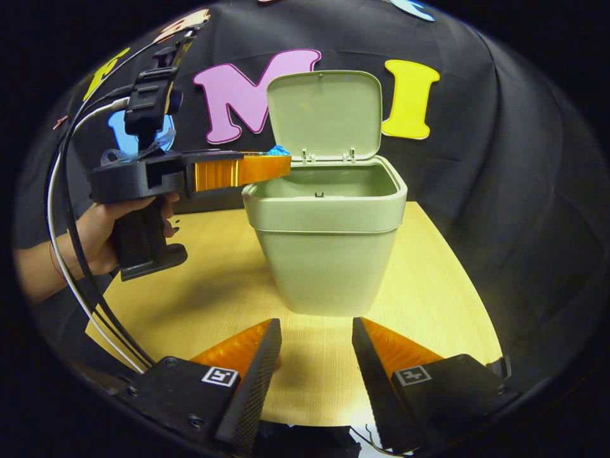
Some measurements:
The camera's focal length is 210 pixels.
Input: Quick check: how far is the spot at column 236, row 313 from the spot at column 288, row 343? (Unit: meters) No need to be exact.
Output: 0.14 m.
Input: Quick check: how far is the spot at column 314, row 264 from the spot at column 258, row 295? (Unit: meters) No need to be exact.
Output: 0.22 m.
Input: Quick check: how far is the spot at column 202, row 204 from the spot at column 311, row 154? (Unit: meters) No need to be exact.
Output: 0.60 m.
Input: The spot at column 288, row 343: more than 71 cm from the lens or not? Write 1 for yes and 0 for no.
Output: 0
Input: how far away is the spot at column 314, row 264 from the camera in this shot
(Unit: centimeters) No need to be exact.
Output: 27 cm.
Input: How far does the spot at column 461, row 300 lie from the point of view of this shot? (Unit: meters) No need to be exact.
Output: 0.32 m.
